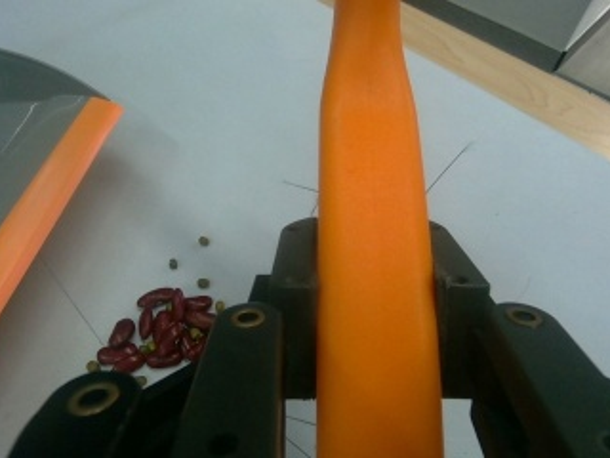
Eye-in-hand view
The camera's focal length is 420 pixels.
Is the beans near (155,329) further away from the camera than the spot at pixel (405,94)?
Yes.
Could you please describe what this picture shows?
A dark robotic gripper holds an orange handle above a pale surface, with a small pile of dark red beans and some tiny greenish ones nearby and the orange edge of a grey object on the left.
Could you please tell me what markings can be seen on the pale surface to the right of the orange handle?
There is a thin dark line, like a stray hair or bristle, on the surface.
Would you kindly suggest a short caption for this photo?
Gripper holding an orange handle near spilled beans
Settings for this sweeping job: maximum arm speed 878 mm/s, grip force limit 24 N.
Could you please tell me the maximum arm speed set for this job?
The maximum arm speed is 878 mm/s.
